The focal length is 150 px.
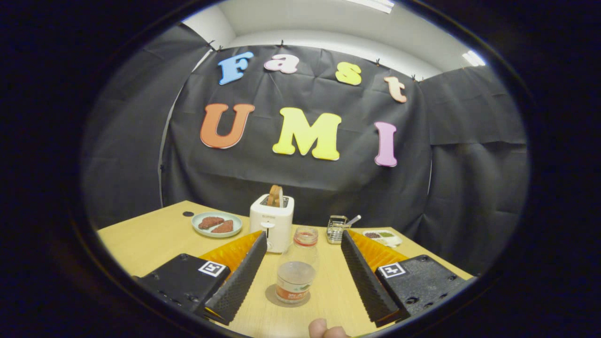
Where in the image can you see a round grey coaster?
[278, 299]

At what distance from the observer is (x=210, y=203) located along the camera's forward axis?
71.4 centimetres

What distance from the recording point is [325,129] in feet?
2.574

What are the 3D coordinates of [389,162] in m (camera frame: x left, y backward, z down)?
(-0.496, -0.806, -0.081)

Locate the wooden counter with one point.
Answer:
(145,239)

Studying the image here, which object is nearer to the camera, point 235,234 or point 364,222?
point 235,234

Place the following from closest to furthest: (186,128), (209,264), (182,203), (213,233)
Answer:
(209,264), (213,233), (182,203), (186,128)

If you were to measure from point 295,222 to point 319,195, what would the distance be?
20.8 centimetres

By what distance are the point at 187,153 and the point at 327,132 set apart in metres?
0.819

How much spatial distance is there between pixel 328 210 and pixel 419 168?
707 mm

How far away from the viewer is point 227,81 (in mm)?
737

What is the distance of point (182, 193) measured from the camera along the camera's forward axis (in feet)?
2.294

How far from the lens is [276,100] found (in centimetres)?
76.5

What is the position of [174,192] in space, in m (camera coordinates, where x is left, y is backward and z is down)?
(0.800, -0.688, 0.127)

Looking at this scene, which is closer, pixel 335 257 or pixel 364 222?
pixel 335 257

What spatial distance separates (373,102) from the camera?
828 mm

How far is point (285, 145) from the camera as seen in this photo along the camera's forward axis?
758 millimetres

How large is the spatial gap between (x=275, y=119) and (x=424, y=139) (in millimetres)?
1034

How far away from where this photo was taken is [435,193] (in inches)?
30.52
